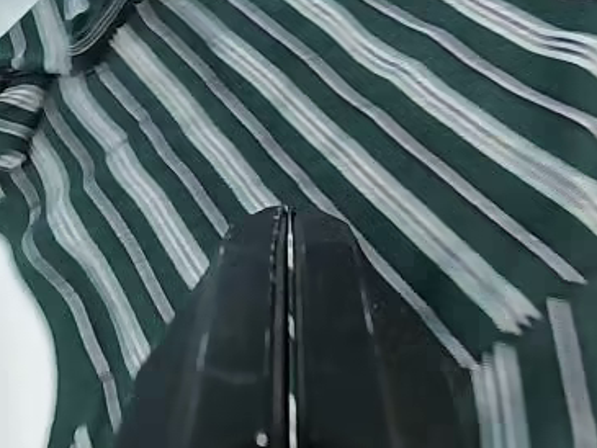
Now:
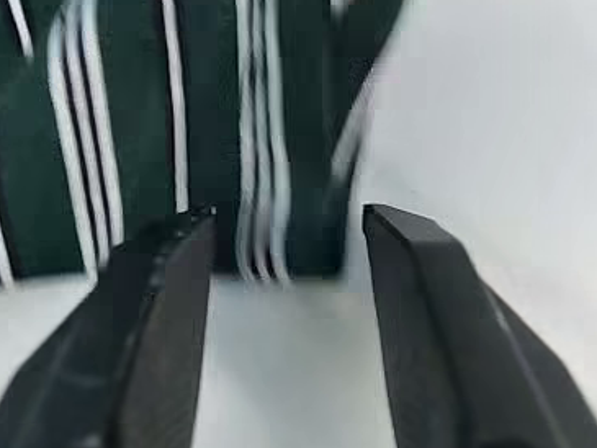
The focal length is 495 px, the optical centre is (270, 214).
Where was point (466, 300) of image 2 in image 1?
on the gripper
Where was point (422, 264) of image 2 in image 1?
on the gripper
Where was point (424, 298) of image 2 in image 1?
on the gripper
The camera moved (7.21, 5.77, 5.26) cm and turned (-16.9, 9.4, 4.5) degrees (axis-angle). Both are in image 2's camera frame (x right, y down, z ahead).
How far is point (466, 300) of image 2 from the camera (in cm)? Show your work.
Match in image 1: it moves with the camera, so can't triangulate
Depth: about 6.4 cm
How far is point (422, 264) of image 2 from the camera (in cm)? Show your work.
Match in image 1: it moves with the camera, so can't triangulate
Depth: about 6.8 cm
